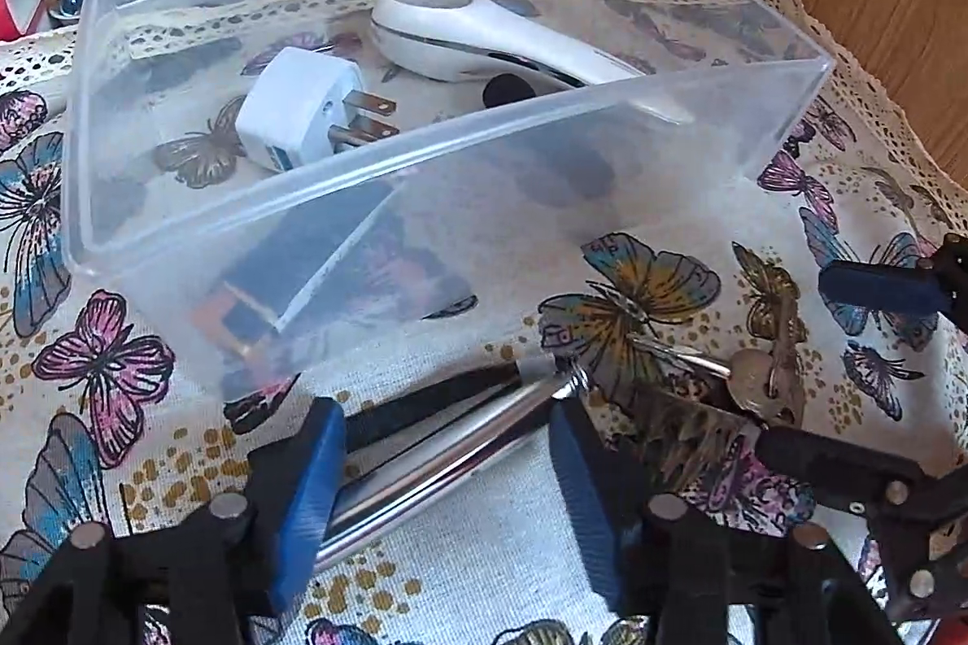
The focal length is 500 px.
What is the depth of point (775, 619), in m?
0.052
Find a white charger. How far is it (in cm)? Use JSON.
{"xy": [307, 106], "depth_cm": 14.1}
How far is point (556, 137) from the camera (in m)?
0.097
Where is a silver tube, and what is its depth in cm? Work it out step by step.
Pixel: (419, 477)
Opposite edges: (427, 438), (456, 484)
Size in the image = √((456 - 427)² + (484 - 438)²) = 54 px
Physical size ≈ 1.3 cm
Distance from the camera = focal length · physical size / size in the image = 500 · 1.3 / 54 = 12.0 cm
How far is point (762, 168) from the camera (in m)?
0.211
